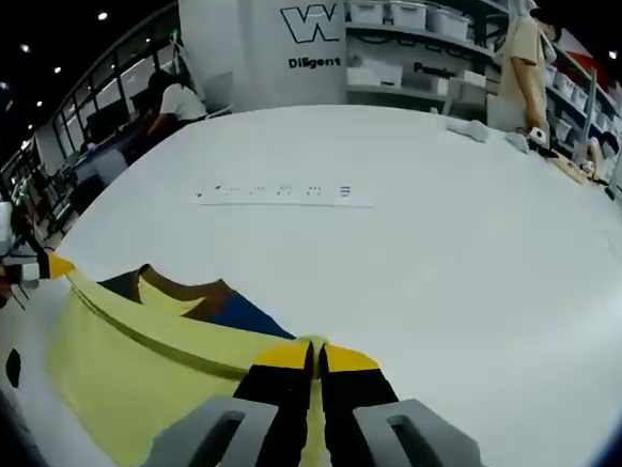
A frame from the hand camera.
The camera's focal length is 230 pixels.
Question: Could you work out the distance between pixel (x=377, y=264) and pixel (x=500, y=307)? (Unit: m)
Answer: They're about 0.140 metres apart.

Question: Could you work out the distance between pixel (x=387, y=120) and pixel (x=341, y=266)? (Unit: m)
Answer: They're about 0.533 metres apart.

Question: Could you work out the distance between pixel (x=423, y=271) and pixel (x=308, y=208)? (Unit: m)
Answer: They're about 0.155 metres apart.

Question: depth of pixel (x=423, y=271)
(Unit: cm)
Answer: I'd say 19.8 centimetres.

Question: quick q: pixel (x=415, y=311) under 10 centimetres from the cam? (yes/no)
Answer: no

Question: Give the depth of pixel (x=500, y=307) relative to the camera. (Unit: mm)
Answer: Around 154 millimetres.

